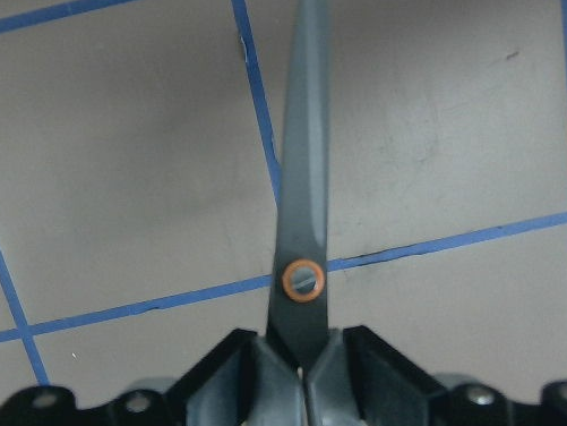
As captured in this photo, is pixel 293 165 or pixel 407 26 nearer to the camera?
pixel 293 165

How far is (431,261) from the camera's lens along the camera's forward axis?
44.3 cm

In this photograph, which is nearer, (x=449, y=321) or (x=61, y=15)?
(x=61, y=15)

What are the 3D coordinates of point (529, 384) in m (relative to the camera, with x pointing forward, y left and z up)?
(0.477, -0.216, -0.151)

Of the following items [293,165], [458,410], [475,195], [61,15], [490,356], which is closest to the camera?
[458,410]

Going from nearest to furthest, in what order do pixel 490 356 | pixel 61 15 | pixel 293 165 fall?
pixel 293 165 → pixel 61 15 → pixel 490 356

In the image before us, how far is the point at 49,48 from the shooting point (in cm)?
38.4

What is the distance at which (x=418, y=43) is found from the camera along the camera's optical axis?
0.400 m

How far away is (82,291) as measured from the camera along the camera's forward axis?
1.421 ft

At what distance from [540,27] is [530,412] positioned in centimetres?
37.8

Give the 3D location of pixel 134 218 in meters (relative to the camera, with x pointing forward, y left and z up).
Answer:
(0.420, 0.121, -0.004)

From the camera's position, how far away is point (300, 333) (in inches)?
5.18

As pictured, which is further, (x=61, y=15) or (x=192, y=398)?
(x=61, y=15)

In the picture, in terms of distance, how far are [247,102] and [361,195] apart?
118mm

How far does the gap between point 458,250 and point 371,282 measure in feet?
0.251

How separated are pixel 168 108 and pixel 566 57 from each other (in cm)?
31.0

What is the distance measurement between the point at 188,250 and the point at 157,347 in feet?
0.297

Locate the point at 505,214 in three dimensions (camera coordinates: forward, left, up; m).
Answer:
(0.438, -0.181, -0.001)

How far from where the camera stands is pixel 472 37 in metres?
0.402

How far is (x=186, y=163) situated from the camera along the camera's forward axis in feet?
1.350

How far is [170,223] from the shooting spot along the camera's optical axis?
1.387 ft

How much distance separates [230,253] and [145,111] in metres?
0.132

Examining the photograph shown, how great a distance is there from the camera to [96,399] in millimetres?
458
